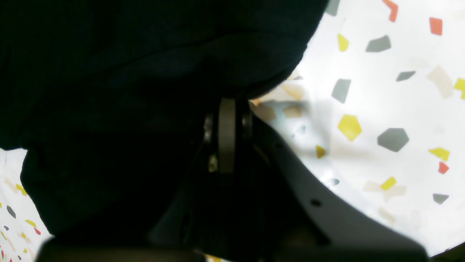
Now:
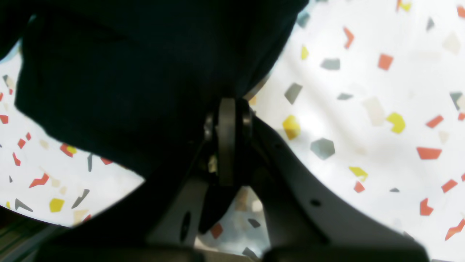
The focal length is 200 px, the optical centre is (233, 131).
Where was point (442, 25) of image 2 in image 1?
out of view
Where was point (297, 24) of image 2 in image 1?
[326, 13]
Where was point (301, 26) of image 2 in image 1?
[332, 14]
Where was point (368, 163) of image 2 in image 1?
[451, 139]
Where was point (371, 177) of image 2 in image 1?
[455, 153]
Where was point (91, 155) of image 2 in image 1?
hidden
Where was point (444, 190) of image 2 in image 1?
out of view
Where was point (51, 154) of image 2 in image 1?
hidden
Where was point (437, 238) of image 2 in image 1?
out of view
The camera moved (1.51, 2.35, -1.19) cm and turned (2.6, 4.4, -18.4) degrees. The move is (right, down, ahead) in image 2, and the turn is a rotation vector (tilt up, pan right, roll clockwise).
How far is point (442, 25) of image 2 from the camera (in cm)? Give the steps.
Same point in image 1: out of view, so can't triangulate
Depth by eye ~ 9.9 cm
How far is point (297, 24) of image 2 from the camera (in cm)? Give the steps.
Same point in image 1: (326, 13)
Lens distortion: small
Corrected for the turn = (326, 13) rotated by (-2.6, -4.4, 18.4) degrees = (335, 59)
Parallax in x = 335 - 297 = 38 px
Pixels from centre = 335 - 233 = 102 px
Depth = (focal length * move right - pixels from centre * move ahead) / parallax = (200 * 1.51 - 102 * (-1.19)) / 38 = (302 - (-121.38)) / 38 = 423.38 / 38 = 11.1 cm
